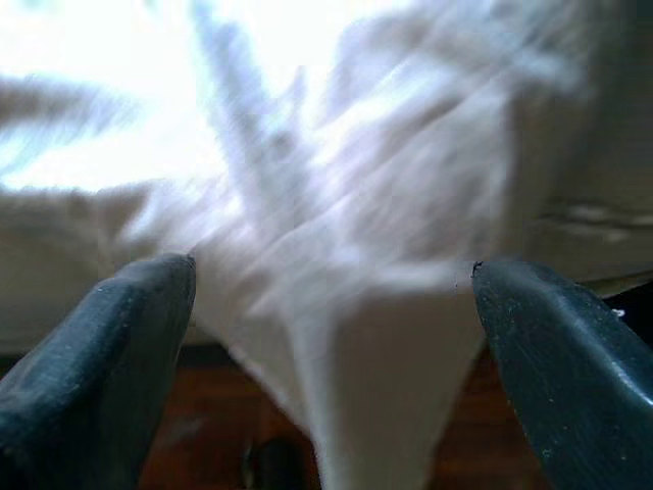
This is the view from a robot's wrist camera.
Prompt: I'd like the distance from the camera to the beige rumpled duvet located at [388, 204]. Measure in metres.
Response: roughly 0.131 m

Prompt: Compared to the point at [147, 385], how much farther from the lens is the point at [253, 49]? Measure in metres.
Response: roughly 0.080 m

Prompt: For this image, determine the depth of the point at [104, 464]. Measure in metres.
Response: roughly 0.060 m

